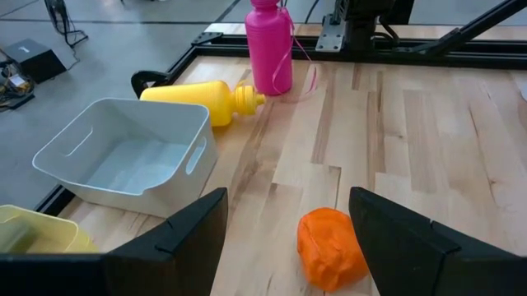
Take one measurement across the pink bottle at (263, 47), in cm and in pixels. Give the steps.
Real span ≈ 6.7 cm
Opposite edges: (249, 47), (290, 47)
Apparent span = 290 - 249 = 41 px
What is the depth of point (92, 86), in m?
2.365
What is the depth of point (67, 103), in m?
2.228
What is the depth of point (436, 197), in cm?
31.8
